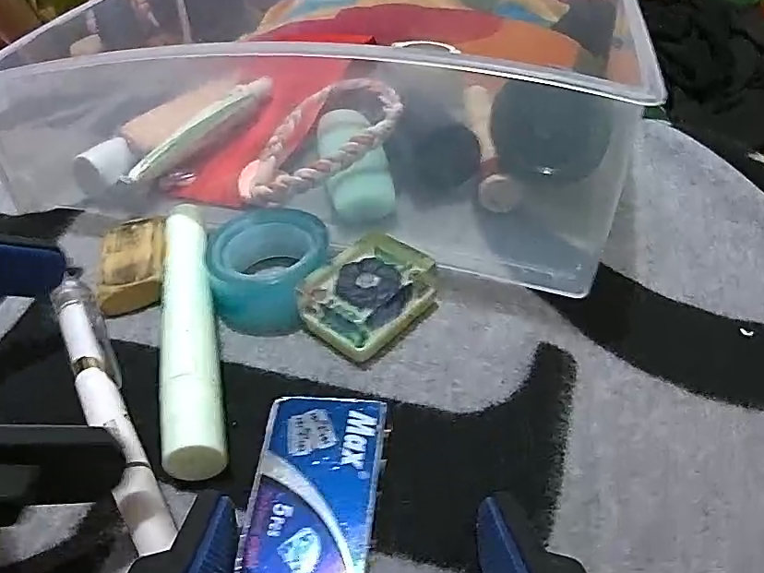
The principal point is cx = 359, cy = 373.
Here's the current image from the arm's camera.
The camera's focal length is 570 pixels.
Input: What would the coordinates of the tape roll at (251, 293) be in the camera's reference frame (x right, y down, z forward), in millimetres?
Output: [-28, -21, 160]
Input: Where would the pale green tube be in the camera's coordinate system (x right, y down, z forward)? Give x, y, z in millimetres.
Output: [-35, 18, 127]
